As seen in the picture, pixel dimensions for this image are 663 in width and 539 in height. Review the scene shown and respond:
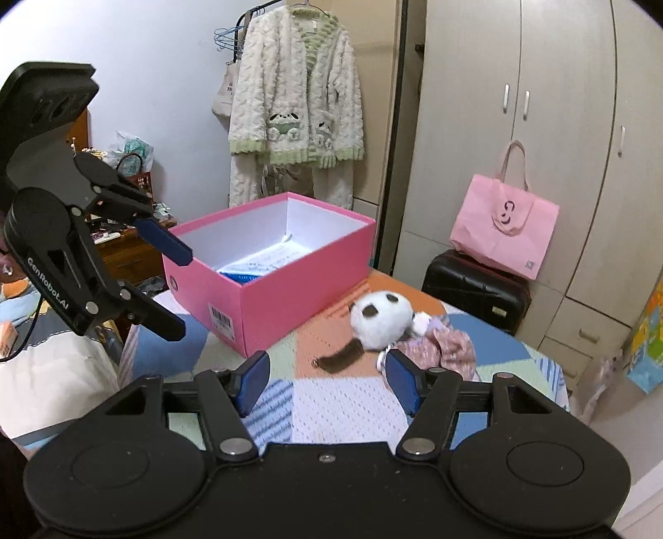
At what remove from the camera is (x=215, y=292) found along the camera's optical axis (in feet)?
1.115

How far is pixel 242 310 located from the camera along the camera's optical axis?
1.053ft

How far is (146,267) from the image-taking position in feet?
3.695

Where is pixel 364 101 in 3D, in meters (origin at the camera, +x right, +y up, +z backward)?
(0.166, 0.805, -1.152)

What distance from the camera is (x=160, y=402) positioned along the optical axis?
0.071 metres

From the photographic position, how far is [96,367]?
0.622 m

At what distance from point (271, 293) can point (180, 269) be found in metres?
0.140

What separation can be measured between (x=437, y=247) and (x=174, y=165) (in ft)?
4.262

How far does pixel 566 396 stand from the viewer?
35.0 cm

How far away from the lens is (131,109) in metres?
1.038

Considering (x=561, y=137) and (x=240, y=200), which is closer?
(x=561, y=137)

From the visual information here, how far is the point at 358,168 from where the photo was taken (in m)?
1.327

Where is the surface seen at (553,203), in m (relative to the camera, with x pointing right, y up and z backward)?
(0.695, 0.260, -0.730)

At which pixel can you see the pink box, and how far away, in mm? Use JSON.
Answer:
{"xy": [265, 290], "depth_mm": 338}

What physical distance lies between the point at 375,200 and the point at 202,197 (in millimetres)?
923

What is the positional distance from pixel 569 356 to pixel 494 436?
1276mm

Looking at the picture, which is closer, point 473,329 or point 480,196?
point 473,329

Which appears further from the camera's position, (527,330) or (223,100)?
(223,100)
